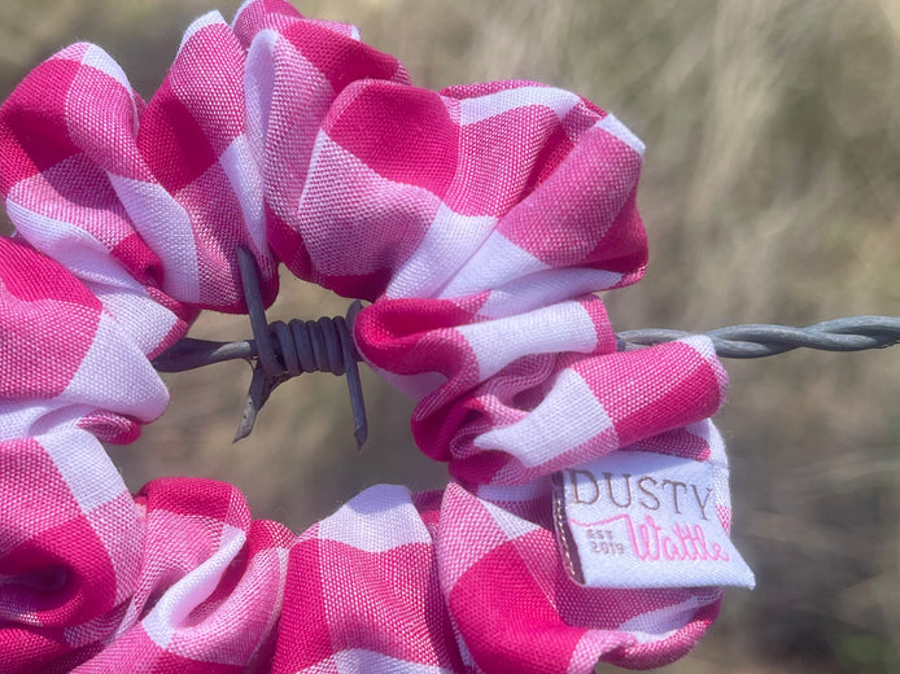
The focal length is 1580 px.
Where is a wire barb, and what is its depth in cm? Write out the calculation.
Location: (297, 353)
Opposite edges: (236, 249), (368, 434)
Apparent size = √((368 − 236)² + (434 − 249)²) = 227 px
Real size ≈ 2.9 cm
Depth = focal length × real size ÷ apparent size = 1580 × 2.9 ÷ 227 = 20.2 cm
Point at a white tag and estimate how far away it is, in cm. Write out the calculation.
Location: (647, 522)
Opposite edges: (555, 504), (739, 552)
Apparent size = √((739 − 555)² + (552 − 504)²) = 190 px
Real size ≈ 2.3 cm
Depth = focal length × real size ÷ apparent size = 1580 × 2.3 ÷ 190 = 19.1 cm
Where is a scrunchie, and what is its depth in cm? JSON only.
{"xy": [193, 554], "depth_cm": 20.1}
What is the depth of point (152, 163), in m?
0.196
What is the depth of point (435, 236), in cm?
19.2
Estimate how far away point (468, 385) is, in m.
0.191
